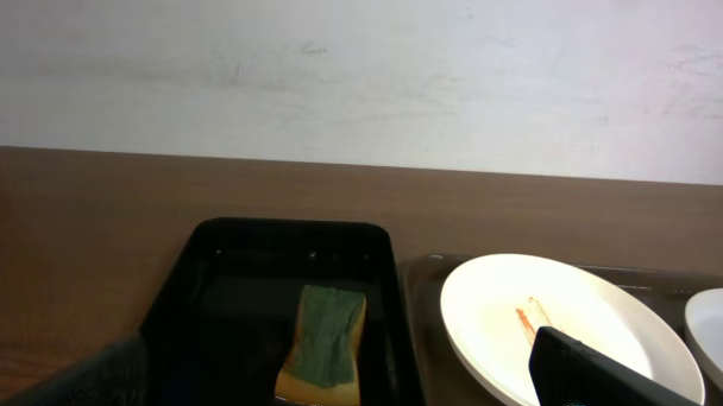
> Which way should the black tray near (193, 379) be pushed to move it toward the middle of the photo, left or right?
right
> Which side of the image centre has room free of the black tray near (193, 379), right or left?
right
